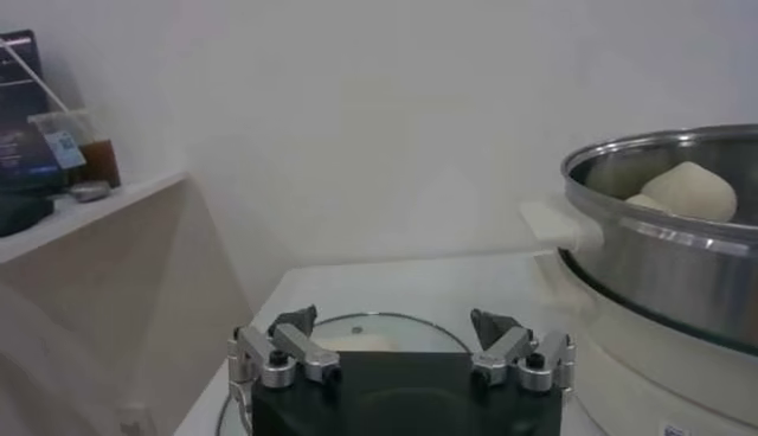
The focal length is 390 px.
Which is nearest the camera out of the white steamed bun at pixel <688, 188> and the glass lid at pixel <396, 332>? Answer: The white steamed bun.
